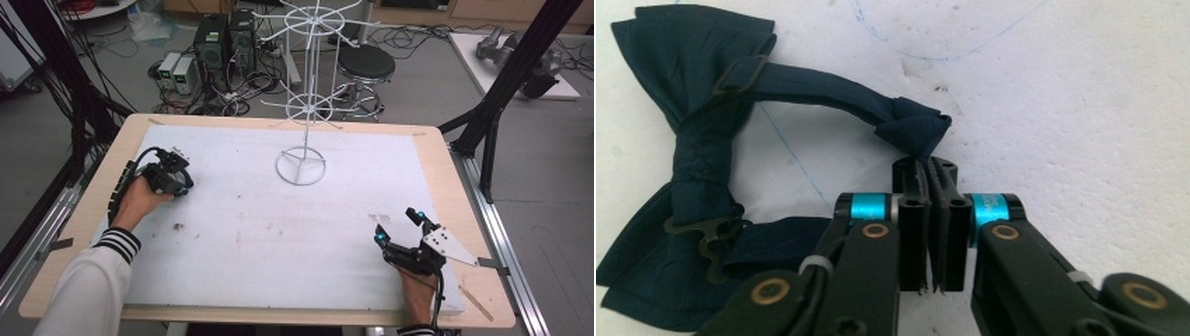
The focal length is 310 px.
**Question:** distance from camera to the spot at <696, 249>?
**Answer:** Around 92 millimetres

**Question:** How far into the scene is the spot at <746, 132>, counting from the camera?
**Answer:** Around 120 millimetres

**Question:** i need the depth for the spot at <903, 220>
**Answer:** Around 75 millimetres

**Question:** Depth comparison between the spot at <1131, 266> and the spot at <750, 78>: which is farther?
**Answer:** The spot at <1131, 266>

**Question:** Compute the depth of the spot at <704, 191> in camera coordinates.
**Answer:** Around 93 millimetres

